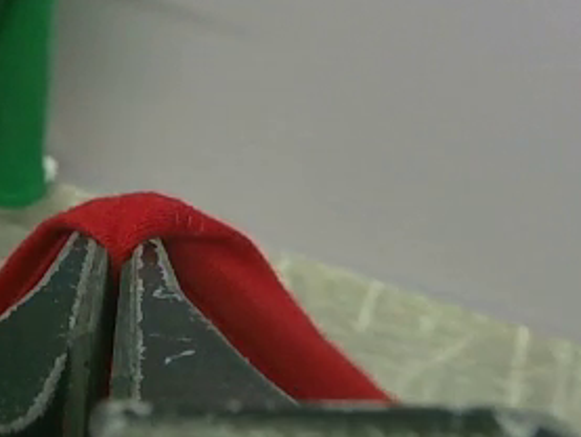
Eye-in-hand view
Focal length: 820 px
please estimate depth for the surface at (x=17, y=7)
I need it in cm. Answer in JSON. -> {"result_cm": 44.6}
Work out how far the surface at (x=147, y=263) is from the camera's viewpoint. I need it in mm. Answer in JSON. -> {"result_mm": 120}
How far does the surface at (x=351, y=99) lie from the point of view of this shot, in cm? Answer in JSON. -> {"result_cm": 61.0}
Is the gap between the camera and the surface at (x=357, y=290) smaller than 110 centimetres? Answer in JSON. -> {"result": true}
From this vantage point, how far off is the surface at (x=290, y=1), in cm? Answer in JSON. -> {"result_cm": 54.3}
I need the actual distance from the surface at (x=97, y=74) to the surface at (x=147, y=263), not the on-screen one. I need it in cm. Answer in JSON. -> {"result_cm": 51.4}
